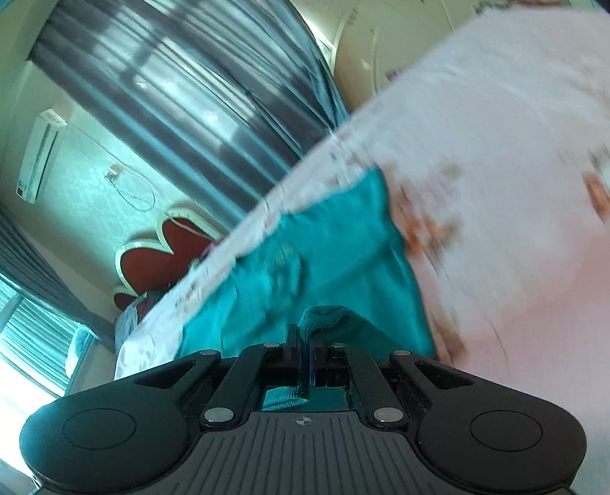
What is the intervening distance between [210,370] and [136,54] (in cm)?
203.1

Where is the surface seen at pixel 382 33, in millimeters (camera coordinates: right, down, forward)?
(468, -1312, 1355)

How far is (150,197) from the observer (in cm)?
193.4

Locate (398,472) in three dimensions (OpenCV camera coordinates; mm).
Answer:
(17, 40, 38)

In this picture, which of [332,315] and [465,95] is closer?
[332,315]

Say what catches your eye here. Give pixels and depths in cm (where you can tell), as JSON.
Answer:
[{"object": "red heart-shaped headboard", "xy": [161, 258], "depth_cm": 213.9}, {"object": "air conditioner", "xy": [37, 154]}, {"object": "bedsheet", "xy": [497, 150], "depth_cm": 27.2}]

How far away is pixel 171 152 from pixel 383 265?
1.79 metres

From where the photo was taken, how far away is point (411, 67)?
0.65 m

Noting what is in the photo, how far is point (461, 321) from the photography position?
0.20m

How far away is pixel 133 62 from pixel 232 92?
2.414 ft

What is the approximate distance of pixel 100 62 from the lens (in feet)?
4.08

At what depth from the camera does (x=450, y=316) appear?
0.685 feet

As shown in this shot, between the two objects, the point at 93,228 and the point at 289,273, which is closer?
the point at 289,273

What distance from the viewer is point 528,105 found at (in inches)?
10.24

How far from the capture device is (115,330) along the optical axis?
2134mm

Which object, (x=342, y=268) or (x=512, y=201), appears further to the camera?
(x=342, y=268)

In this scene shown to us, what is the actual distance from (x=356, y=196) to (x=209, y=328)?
386 mm

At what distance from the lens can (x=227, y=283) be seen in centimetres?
63.8
